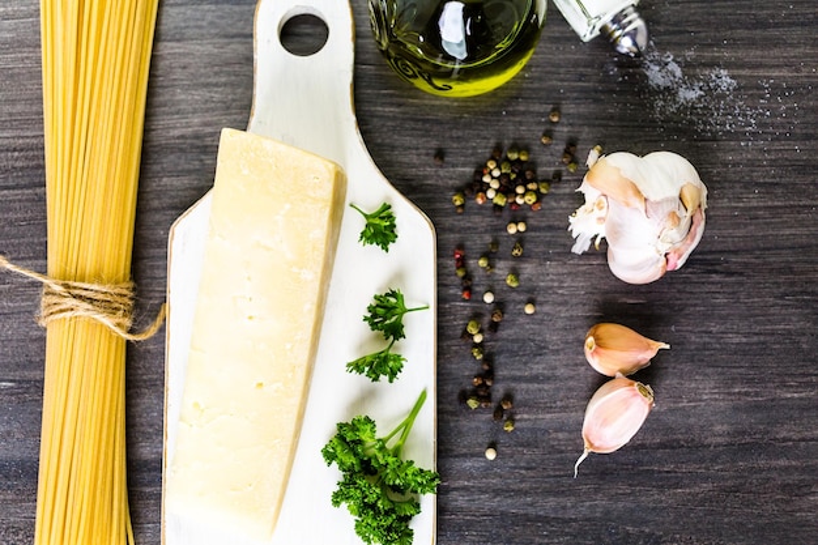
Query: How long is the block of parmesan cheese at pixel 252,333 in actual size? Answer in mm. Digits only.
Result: 163
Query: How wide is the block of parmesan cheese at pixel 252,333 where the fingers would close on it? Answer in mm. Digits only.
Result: 52
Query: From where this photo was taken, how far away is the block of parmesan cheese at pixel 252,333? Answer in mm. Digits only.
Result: 487
